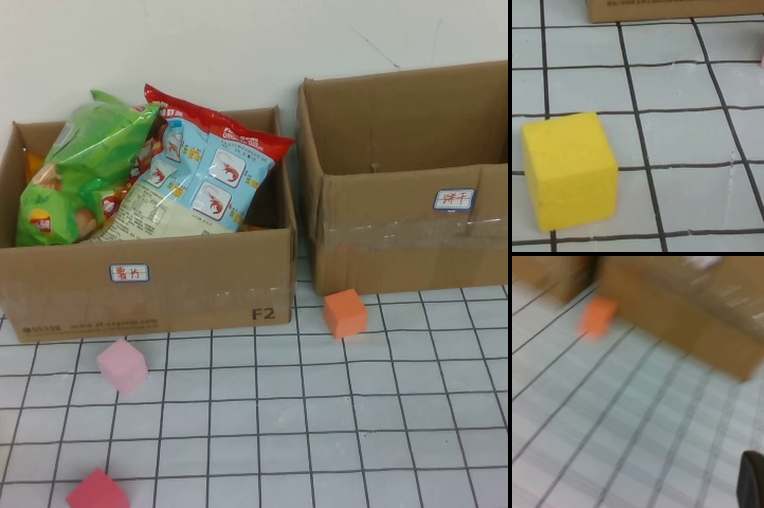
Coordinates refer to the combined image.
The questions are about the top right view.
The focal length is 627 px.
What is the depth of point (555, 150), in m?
0.266
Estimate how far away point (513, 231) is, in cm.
28.1
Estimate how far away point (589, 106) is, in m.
0.344
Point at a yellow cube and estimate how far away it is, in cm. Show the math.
Pixel: (567, 170)
Opposite edges: (560, 117), (582, 224)
Span in the image = sqrt((582 - 560)^2 + (224 - 117)^2) = 109 px
Actual span ≈ 4.9 cm
Distance = focal length * actual span / span in the image = 627 * 4.9 / 109 = 28.2 cm
